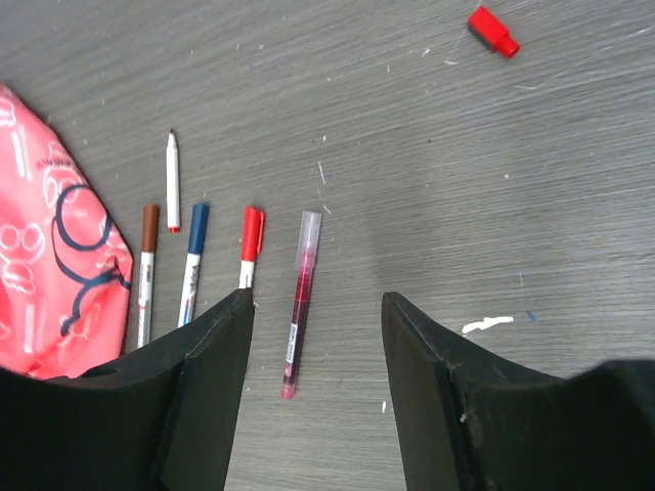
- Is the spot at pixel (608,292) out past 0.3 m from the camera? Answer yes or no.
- no
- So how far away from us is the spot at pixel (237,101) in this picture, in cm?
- 31.7 cm
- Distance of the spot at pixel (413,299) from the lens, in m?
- 0.269 m
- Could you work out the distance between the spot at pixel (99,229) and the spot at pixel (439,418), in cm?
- 36.6 cm
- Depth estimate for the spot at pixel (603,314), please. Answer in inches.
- 8.9 in
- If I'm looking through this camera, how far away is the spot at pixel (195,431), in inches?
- 3.4 in
